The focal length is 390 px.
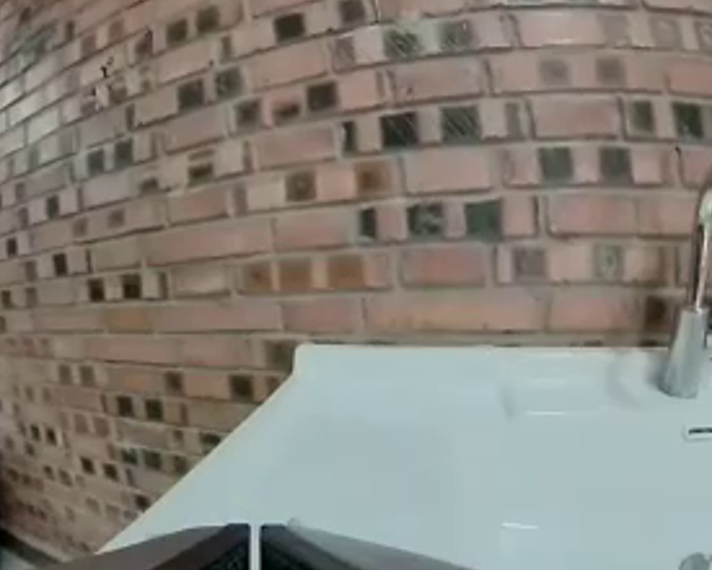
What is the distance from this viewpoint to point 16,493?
791 mm

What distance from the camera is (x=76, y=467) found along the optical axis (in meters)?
0.711

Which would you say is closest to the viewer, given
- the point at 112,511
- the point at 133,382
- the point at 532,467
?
the point at 532,467

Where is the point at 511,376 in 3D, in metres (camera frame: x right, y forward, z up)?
(0.197, 0.485, -0.110)

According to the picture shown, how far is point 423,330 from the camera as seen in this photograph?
543mm

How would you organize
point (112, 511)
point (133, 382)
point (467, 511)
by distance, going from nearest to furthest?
point (467, 511), point (133, 382), point (112, 511)

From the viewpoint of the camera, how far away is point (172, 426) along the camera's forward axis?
2.098ft

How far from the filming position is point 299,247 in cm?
55.9

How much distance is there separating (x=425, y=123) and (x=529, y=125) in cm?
13.1

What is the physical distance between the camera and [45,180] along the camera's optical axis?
634 millimetres

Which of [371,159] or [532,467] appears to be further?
[371,159]

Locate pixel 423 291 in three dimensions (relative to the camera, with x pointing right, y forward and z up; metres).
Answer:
(0.091, 0.537, -0.008)

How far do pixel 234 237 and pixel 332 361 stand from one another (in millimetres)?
240

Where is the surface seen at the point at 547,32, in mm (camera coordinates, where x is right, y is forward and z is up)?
(262, 473, 327)

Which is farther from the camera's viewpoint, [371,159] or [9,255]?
[9,255]

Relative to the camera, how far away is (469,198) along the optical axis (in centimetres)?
51.4

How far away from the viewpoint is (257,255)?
0.572 metres

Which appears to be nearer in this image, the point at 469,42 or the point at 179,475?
the point at 469,42

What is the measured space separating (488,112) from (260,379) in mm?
500

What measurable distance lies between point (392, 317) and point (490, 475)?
0.260 meters

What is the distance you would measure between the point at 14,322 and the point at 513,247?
1031 mm

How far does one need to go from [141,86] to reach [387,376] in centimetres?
61.7

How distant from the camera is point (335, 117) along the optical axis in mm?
531
